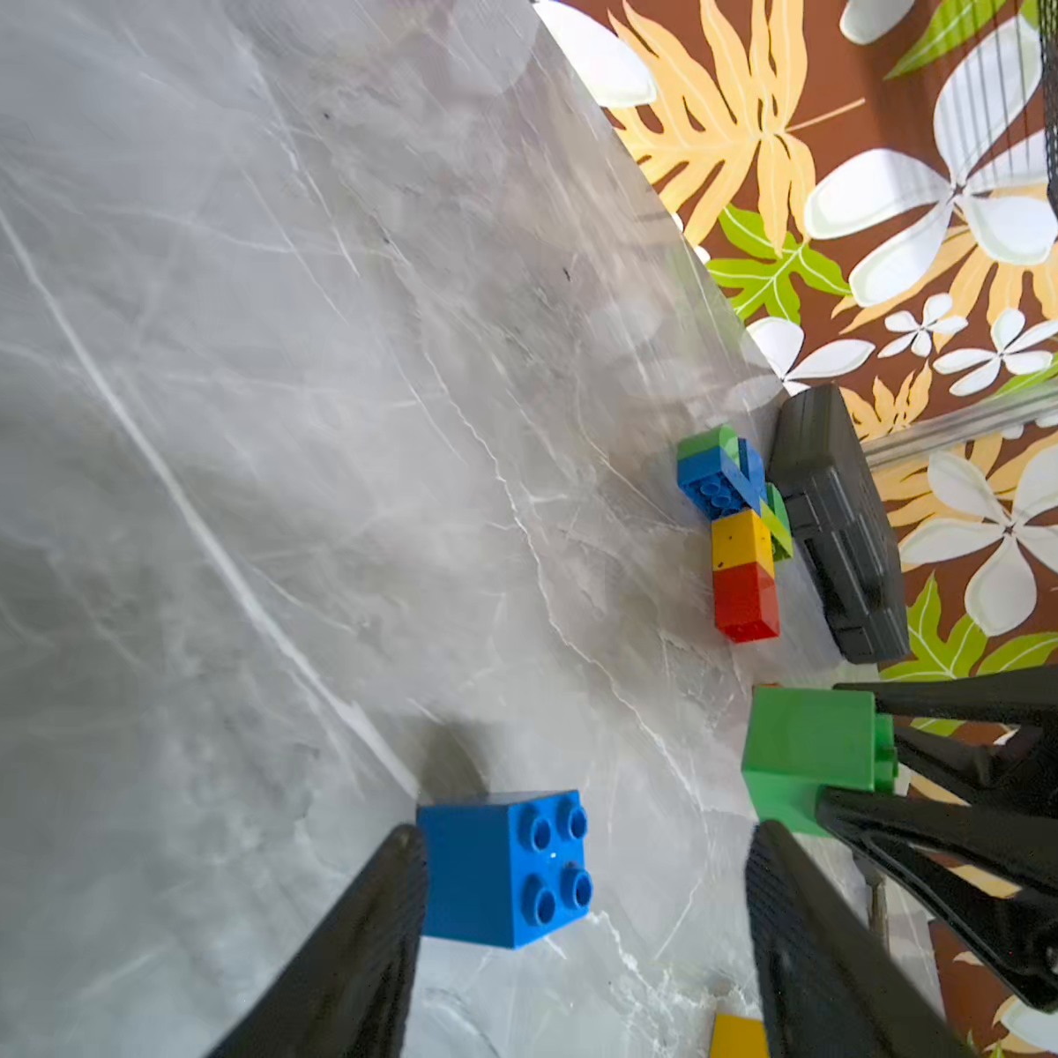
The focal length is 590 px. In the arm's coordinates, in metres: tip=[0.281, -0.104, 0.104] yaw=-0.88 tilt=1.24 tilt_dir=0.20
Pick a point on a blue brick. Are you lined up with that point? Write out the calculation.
Blue brick: at (505, 846)
Going straight down, the gripper lands at: (274, 869)
Error right in the picture ~ 0.041 m
Error up in the picture ~ 0.005 m
Picture right, in the arm's axes = (cos(yaw), sin(yaw)) = (cos(-0.88), sin(-0.88)) = (0.637, -0.771)
Picture up, in the arm's axes = (-sin(yaw), cos(yaw)) = (0.771, 0.637)
Move = error right * picture right + error up * picture up = 0.041 * (0.637, -0.771) + 0.005 * (0.771, 0.637) = (0.030, -0.028) m
New position = tip + move = (0.281, -0.104) + (0.030, -0.028) = (0.311, -0.132) m
Length of the move = sqrt(0.030**2 + (-0.028)**2) = 0.041 m
Lined up (within 0.02 m)? 0.041 >= 0.02, so no
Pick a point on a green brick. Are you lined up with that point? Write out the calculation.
Green brick: at (823, 740)
Going straight down, the gripper lands at: (274, 869)
Error right in the picture ~ 0.111 m
Error up in the picture ~ 0.033 m
Picture right, in the arm's axes = (cos(yaw), sin(yaw)) = (cos(-0.88), sin(-0.88)) = (0.637, -0.771)
Picture up, in the arm's axes = (-sin(yaw), cos(yaw)) = (0.771, 0.637)
Move = error right * picture right + error up * picture up = 0.111 * (0.637, -0.771) + 0.033 * (0.771, 0.637) = (0.096, -0.065) m
New position = tip + move = (0.281, -0.104) + (0.096, -0.065) = (0.377, -0.169) m
Length of the move = sqrt(0.096**2 + (-0.065)**2) = 0.116 m
Lined up (within 0.02 m)? 0.116 >= 0.02, so no
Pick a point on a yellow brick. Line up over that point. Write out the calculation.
Yellow brick: at (741, 531)
Going straight down, the gripper lands at: (274, 869)
Error right in the picture ~ 0.265 m
Error up in the picture ~ 0.193 m
Picture right, in the arm's axes = (cos(yaw), sin(yaw)) = (cos(-0.88), sin(-0.88)) = (0.637, -0.771)
Picture up, in the arm's axes = (-sin(yaw), cos(yaw)) = (0.771, 0.637)
Move = error right * picture right + error up * picture up = 0.265 * (0.637, -0.771) + 0.193 * (0.771, 0.637) = (0.318, -0.081) m
New position = tip + move = (0.281, -0.104) + (0.318, -0.081) = (0.599, -0.185) m
Length of the move = sqrt(0.318**2 + (-0.081)**2) = 0.328 m
Already lined up (within 0.02 m)? 0.328 >= 0.02, so no
